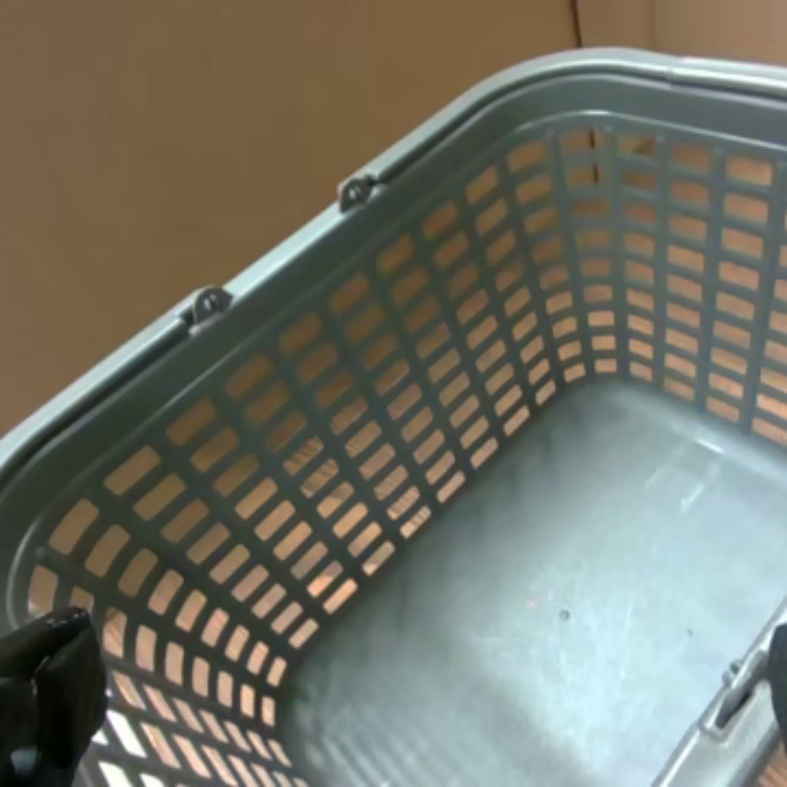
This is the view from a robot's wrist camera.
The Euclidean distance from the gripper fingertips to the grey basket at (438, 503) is 41.4 cm.
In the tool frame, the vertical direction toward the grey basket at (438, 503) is down.
